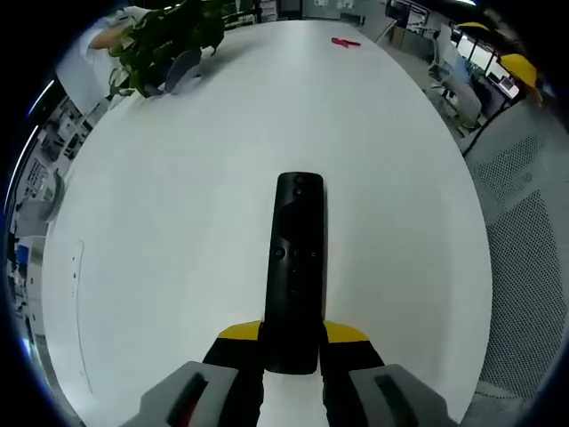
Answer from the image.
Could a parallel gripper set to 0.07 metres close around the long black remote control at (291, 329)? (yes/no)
yes
